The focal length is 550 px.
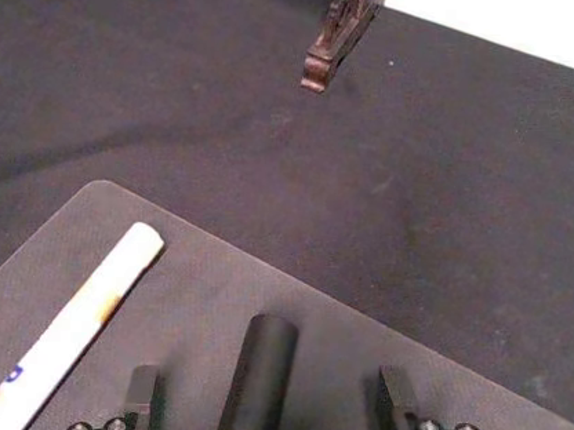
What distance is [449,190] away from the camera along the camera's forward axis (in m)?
0.262

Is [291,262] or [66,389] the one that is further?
[291,262]

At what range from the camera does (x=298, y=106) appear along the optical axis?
0.288 m

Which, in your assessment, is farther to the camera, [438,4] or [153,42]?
[438,4]

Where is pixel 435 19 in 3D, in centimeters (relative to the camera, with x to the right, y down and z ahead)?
(9.2, -12.2, 34.4)

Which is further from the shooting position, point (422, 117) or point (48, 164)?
point (422, 117)

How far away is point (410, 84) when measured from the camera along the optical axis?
307mm

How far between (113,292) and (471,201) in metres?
0.165

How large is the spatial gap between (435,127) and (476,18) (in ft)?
0.305

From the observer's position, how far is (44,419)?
182 mm

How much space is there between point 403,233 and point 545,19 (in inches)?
6.57

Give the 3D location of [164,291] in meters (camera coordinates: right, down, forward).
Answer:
(-0.049, 0.031, 0.216)

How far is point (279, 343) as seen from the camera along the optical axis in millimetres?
190

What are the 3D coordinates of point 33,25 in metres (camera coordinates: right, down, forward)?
(-0.151, -0.114, 0.312)

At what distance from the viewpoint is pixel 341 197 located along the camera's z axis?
254 mm

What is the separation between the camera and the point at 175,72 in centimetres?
29.7

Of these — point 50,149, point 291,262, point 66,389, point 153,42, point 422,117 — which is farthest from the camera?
point 153,42

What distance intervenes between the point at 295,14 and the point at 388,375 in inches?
9.80

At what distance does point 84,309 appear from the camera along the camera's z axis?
20.0 cm

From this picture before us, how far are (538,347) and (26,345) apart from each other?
196mm

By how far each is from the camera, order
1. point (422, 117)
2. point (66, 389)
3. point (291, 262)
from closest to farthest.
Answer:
point (66, 389) < point (291, 262) < point (422, 117)

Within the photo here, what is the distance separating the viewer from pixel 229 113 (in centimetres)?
28.1
